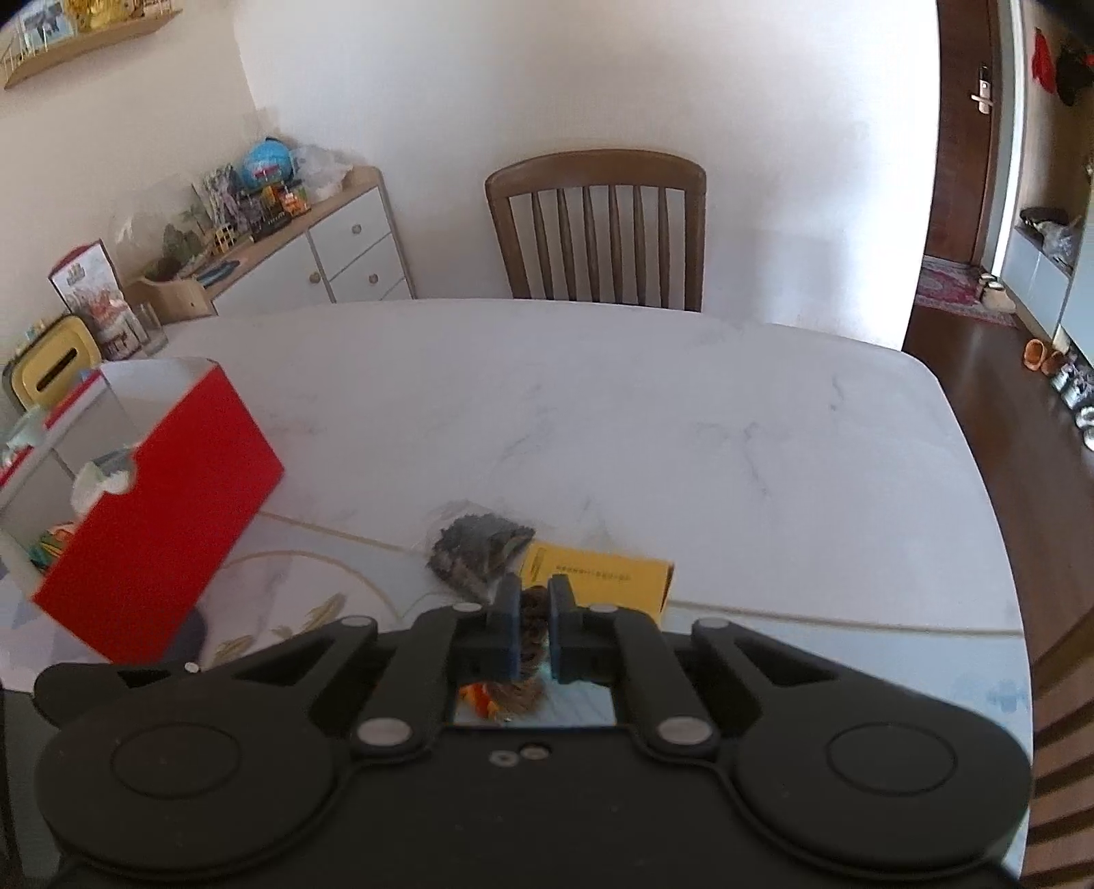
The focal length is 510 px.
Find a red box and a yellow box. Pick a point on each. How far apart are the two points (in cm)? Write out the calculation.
Red box: pixel (135, 569), depth ≈ 24.3 cm
Yellow box: pixel (624, 581), depth ≈ 22.8 cm
Difference across the image ≈ 29.4 cm
Depth difference = 24.3 - 22.8 = 1.5 cm
Distance = √(difference across the image² + depth difference²) = √(29.4² + 1.5²) = 29.4 cm
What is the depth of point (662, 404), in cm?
35.5
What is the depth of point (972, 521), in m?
0.236
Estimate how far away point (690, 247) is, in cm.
92.5
